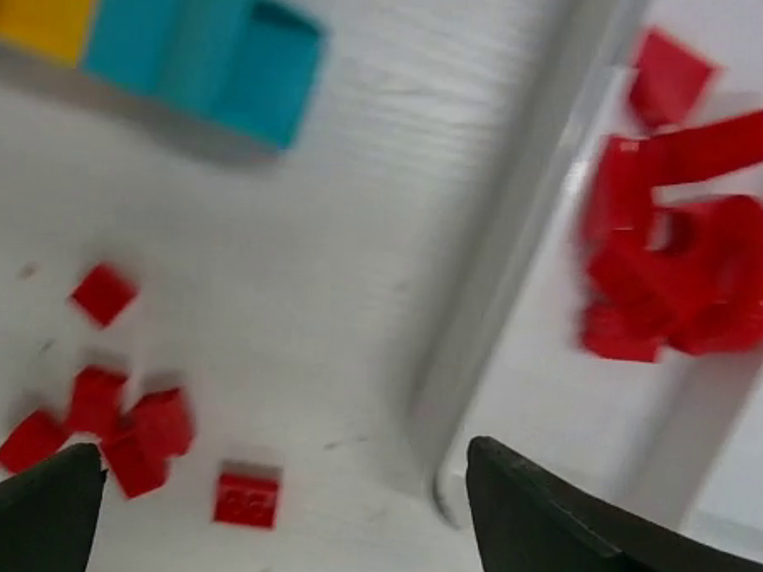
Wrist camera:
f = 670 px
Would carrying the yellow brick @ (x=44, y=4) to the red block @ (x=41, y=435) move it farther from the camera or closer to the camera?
Farther
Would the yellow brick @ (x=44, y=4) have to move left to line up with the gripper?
No
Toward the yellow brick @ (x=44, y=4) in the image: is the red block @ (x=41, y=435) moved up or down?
Up
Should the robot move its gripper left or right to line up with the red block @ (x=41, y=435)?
Left
